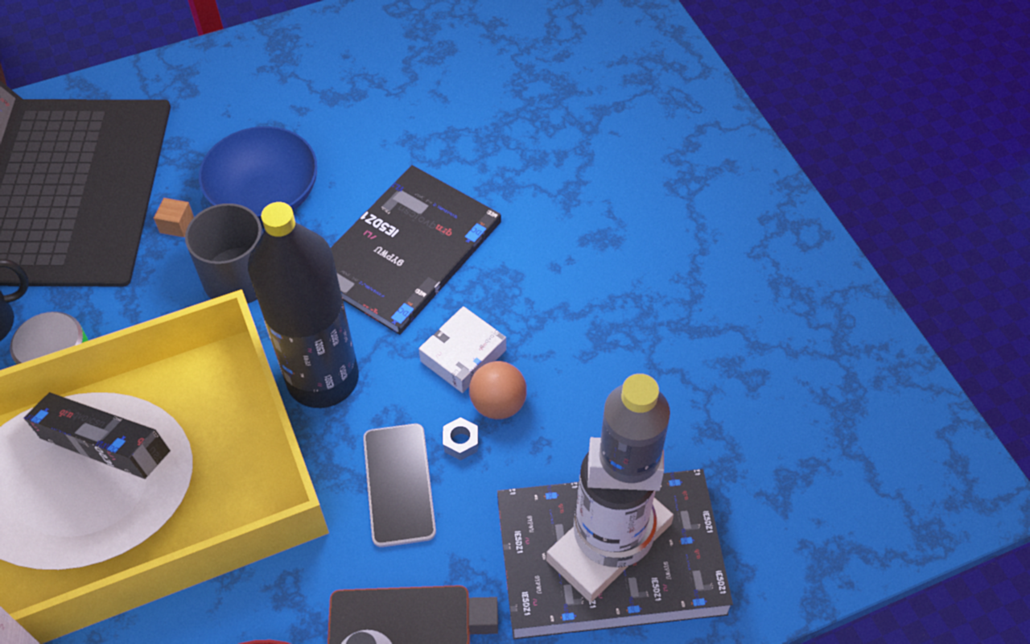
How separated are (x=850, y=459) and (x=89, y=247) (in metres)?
0.97

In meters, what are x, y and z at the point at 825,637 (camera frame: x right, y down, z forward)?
(0.531, 0.540, 2.031)

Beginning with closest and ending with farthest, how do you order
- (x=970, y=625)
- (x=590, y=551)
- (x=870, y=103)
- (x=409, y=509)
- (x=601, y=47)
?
(x=590, y=551) → (x=409, y=509) → (x=601, y=47) → (x=970, y=625) → (x=870, y=103)

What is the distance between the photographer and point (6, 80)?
2770mm

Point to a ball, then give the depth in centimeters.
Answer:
[498, 390], 134.0 centimeters

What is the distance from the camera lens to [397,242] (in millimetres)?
1511

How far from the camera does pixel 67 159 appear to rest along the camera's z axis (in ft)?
5.24

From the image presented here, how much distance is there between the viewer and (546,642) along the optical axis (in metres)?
1.24

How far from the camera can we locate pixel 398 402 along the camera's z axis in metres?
1.40

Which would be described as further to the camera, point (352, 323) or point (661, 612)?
point (352, 323)

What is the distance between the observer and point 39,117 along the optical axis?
1.64 metres

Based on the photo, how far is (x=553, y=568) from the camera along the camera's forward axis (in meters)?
1.25

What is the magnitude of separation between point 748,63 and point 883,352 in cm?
149.3

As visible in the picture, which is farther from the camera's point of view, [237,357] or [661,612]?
[237,357]

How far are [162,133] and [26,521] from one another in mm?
590

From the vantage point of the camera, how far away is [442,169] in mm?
1601

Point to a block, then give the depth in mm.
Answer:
(483, 615), 1230 mm

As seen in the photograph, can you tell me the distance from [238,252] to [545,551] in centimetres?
57.2

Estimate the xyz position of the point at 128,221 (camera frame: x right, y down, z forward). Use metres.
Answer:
(-0.502, -0.130, 1.540)
